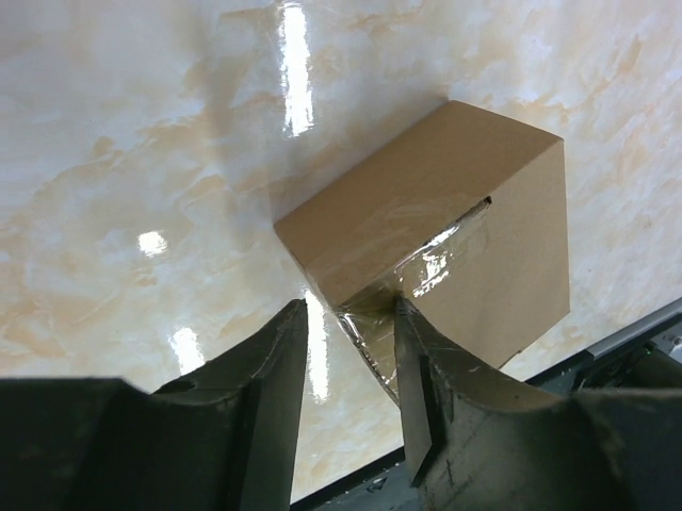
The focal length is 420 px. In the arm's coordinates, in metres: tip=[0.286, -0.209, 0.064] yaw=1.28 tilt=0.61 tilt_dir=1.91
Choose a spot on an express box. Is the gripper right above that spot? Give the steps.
Express box: pixel (426, 212)
Going straight down, the gripper lands at: (349, 309)
Offset right in the picture ≈ 0.032 m
Offset up in the picture ≈ 0.030 m
Picture right, in the arm's axes = (cos(yaw), sin(yaw)) = (cos(1.28), sin(1.28)) = (0.287, 0.958)
Picture up, in the arm's axes = (-sin(yaw), cos(yaw)) = (-0.958, 0.287)
Move = offset right · picture right + offset up · picture up = 0.032 · (0.287, 0.958) + 0.030 · (-0.958, 0.287) = (-0.020, 0.039) m
New position = tip + move = (0.286, -0.209) + (-0.020, 0.039) = (0.266, -0.170) m
Distance to move = √((-0.020)² + 0.039²) = 0.044 m
Lined up (within 0.02 m)? 0.044 ≥ 0.02, so no
